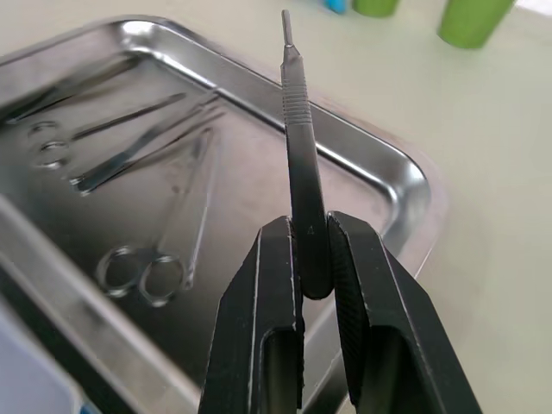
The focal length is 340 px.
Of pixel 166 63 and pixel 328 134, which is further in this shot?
pixel 166 63

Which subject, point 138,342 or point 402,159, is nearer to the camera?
point 138,342

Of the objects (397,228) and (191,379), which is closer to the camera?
(191,379)

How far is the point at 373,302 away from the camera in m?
0.062

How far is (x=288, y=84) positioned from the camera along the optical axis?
12.6 centimetres

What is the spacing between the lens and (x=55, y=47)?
0.238 meters

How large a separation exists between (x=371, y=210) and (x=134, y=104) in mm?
185

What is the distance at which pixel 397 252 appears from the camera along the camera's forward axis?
16.6cm

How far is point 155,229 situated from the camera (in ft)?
0.602

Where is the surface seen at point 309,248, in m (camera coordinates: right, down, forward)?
(0.009, 0.012, 0.087)

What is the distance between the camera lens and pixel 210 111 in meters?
0.251

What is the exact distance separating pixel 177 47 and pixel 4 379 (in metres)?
0.241

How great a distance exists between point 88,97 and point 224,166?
12.5cm

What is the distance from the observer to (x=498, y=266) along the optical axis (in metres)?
0.189

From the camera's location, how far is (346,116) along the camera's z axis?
8.49 inches

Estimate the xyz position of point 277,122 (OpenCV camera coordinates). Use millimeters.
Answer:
(1, -58, 244)

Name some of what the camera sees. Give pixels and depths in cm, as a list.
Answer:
- slim scalpel handle [297, 147]: 10.9 cm

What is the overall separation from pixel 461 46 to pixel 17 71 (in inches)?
15.52
